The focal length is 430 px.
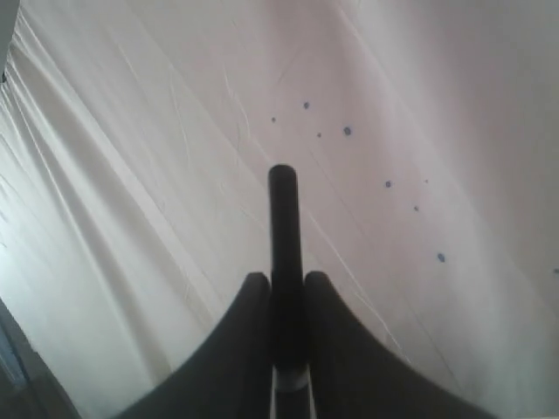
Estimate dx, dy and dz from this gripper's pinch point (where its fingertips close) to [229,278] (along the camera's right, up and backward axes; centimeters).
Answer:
(-9.4, -12.8, -68.2)

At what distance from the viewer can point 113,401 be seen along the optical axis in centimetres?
155.6

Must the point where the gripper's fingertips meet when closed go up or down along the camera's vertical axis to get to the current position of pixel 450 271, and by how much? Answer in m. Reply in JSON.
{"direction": "down", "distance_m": 0.061}

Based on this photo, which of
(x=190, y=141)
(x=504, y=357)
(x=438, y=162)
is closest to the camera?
(x=438, y=162)

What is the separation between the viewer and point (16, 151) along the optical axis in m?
1.242

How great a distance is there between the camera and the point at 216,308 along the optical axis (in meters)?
0.874

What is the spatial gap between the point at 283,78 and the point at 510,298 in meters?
0.367

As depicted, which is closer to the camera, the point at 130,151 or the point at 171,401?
the point at 171,401

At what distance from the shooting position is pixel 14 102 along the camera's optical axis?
112.2 cm

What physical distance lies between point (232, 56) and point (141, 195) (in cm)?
42.1

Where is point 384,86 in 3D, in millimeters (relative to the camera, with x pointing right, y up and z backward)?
(115, 114, -470)

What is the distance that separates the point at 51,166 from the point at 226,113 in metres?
0.711

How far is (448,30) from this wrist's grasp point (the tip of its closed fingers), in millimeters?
375

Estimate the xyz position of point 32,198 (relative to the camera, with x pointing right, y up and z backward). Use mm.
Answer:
(-740, -22, -1309)

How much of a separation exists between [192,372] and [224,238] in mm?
700

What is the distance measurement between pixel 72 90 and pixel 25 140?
1.207 ft

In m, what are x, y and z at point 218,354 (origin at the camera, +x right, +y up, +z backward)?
(-0.011, -0.030, -0.079)

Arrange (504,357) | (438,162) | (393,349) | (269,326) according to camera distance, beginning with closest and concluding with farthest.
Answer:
1. (269,326)
2. (438,162)
3. (504,357)
4. (393,349)

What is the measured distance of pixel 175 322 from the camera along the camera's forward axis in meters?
1.014

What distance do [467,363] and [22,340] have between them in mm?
2541

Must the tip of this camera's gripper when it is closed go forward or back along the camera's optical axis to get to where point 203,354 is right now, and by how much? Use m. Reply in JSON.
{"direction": "back", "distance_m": 0.041}

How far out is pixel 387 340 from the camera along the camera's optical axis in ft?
2.017

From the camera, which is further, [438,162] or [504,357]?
[504,357]

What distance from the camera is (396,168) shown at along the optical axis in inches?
19.83

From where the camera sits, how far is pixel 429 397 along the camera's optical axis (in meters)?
0.062

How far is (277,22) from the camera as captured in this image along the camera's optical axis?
52.5cm
